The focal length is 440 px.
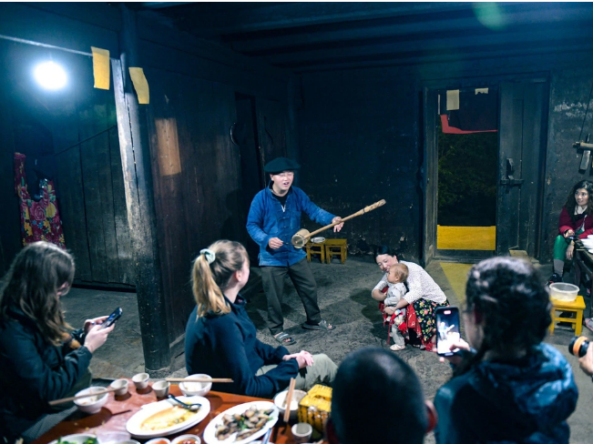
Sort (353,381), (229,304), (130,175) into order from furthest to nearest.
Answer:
(130,175) → (229,304) → (353,381)

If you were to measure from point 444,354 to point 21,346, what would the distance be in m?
2.27

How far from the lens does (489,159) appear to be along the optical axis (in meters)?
13.4

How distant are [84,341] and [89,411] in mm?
660

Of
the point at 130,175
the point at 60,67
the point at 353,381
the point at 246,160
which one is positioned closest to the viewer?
the point at 353,381

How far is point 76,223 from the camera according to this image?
708 cm

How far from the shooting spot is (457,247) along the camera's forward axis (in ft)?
30.0

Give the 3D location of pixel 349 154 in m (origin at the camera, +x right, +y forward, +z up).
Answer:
(1.00, 8.36, 1.29)

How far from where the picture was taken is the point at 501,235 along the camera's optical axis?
787 cm

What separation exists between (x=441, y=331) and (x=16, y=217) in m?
7.28

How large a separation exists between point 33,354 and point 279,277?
3.19 m

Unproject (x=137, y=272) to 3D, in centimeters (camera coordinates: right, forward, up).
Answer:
(-159, 442, -50)

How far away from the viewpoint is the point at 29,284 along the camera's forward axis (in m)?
2.49

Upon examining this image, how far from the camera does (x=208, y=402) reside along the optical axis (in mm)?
2343

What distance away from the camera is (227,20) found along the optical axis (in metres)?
4.53

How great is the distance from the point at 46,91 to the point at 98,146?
3.64ft

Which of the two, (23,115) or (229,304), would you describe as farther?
(23,115)

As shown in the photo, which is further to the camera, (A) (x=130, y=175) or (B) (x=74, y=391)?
(A) (x=130, y=175)

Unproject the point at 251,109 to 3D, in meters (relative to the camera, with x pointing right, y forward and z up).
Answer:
(-0.70, 6.92, 1.76)

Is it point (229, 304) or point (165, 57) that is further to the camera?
point (165, 57)

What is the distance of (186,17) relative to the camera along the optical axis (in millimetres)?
4559

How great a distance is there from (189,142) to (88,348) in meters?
2.88

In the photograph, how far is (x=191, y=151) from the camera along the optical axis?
5.09m
